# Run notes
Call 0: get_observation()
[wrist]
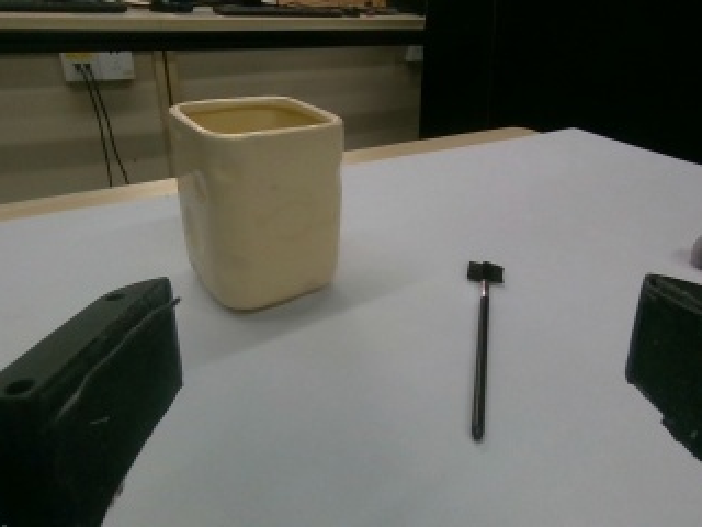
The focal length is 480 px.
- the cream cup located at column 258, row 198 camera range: 0.249 metres
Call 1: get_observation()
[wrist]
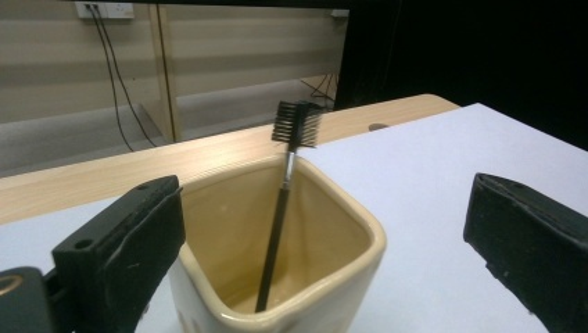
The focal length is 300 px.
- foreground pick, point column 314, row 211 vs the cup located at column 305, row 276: Point column 314, row 211
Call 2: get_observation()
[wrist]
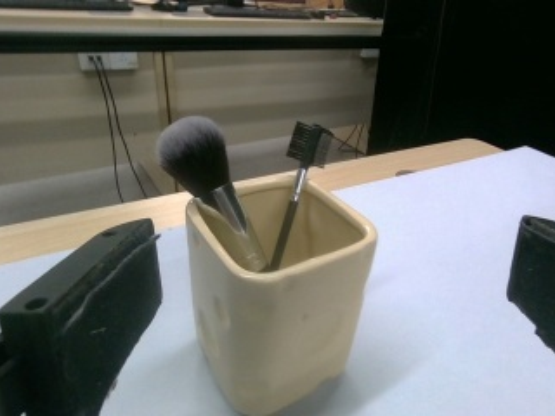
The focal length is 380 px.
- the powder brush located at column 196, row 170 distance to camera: 0.185 metres
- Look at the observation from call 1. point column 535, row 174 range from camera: 0.403 metres
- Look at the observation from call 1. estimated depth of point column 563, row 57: 0.835 metres
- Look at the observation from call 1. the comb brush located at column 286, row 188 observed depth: 0.163 metres
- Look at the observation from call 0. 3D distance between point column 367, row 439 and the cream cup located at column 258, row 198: 0.131 metres
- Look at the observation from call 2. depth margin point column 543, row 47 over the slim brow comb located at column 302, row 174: 0.785 metres
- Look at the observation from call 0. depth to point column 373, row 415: 0.227 metres
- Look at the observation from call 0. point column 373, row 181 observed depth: 0.489 metres
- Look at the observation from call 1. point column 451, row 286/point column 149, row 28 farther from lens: Point column 149, row 28
